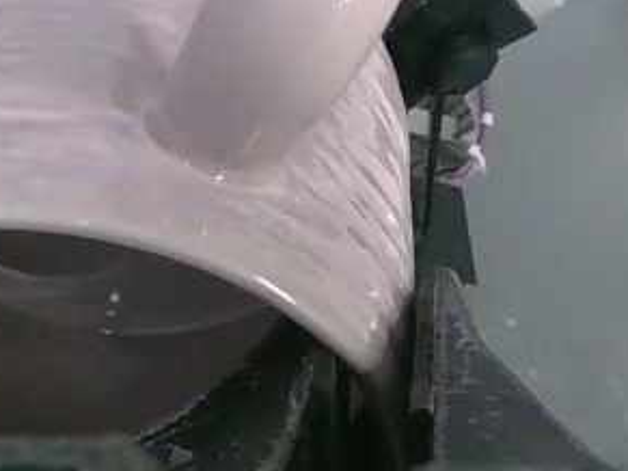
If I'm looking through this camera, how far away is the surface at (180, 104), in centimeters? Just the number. 10.1
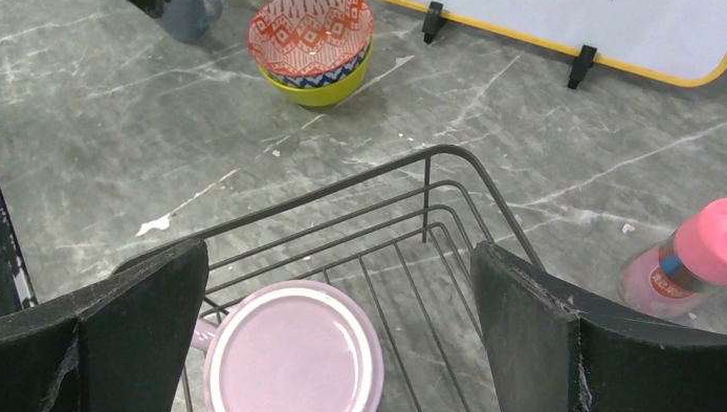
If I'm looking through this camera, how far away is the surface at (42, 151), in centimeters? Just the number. 47.8
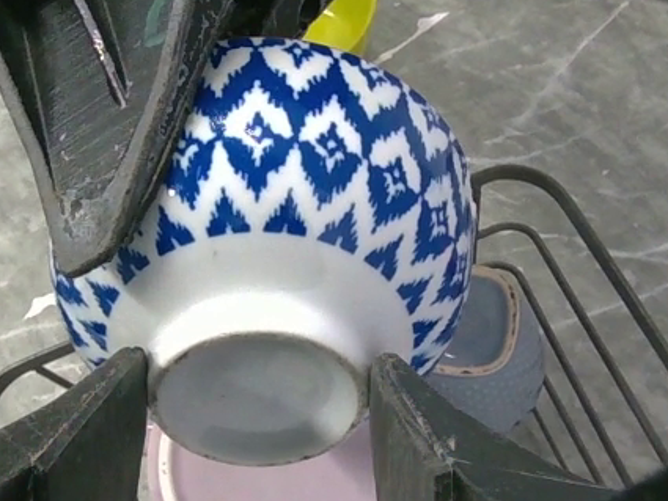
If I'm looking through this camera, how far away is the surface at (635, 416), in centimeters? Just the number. 33.3
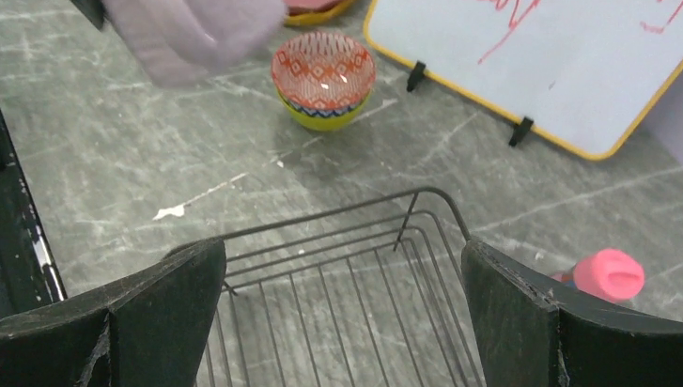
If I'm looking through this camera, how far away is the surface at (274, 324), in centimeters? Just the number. 41.1
